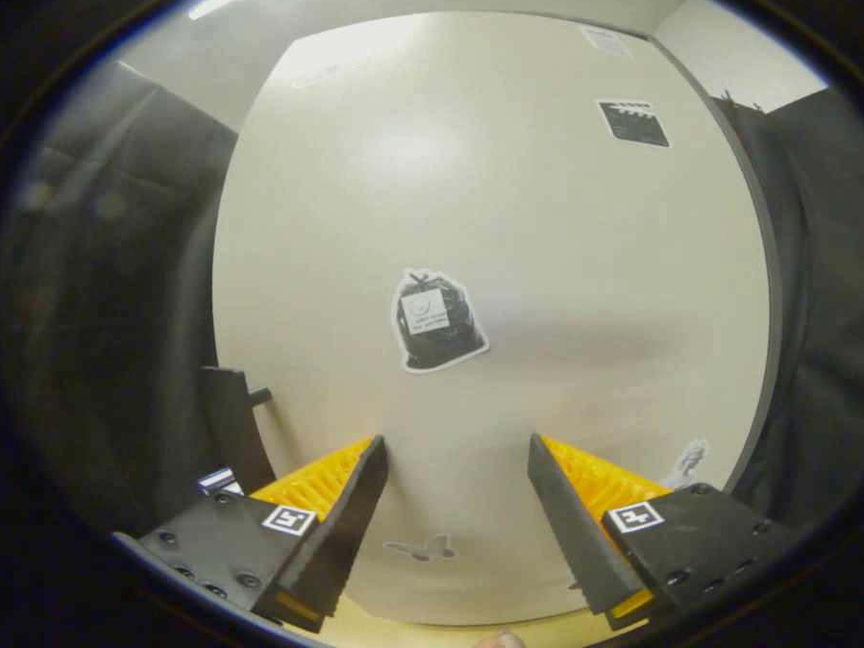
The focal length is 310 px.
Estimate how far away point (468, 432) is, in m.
0.140
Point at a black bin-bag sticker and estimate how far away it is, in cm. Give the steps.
Pixel: (440, 334)
Edges: (394, 326), (471, 308)
Span in pixels = √((471 − 394)² + (326 − 308)²) = 79 px
Real span ≈ 3.7 cm
Distance from the camera = focal length × real span / span in pixels = 310 × 3.7 / 79 = 14.5 cm
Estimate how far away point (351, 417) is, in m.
0.143
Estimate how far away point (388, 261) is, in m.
0.146
